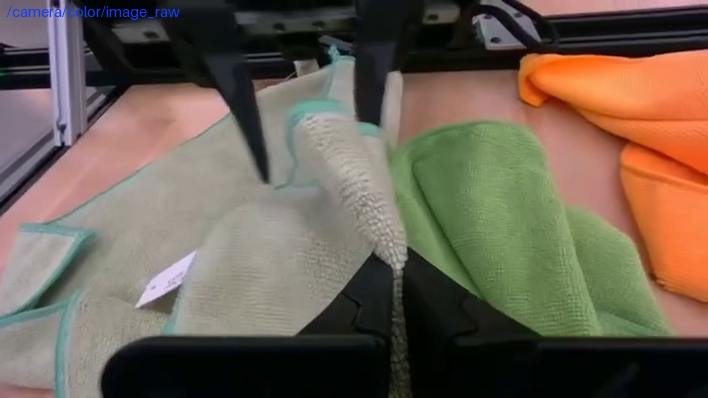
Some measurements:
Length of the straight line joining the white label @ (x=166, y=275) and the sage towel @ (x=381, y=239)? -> 6.8 inches
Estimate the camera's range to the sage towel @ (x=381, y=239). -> 3.8 inches
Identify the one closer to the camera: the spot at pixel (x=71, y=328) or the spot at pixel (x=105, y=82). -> the spot at pixel (x=71, y=328)
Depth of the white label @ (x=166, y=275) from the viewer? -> 8.4 inches
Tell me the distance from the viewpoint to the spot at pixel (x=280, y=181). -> 10.0 inches
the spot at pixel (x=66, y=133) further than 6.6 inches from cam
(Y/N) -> Y
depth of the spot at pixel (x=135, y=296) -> 8.2 inches
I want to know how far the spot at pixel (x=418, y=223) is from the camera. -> 7.7 inches
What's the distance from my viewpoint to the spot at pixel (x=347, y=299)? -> 2.8 inches
